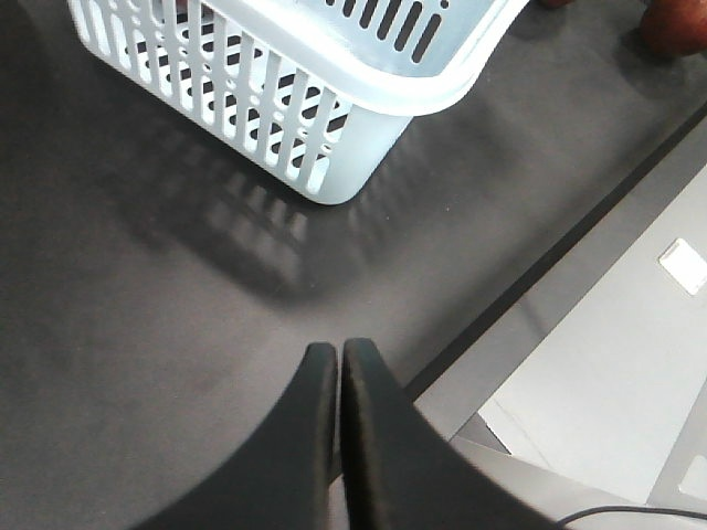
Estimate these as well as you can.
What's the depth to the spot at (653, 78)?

52.3 cm

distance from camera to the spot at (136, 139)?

35.0 cm

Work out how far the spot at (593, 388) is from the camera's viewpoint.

127.3 cm

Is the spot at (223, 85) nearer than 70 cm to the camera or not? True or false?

True

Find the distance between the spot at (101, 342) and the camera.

28.8 cm

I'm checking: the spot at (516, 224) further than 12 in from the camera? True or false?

True

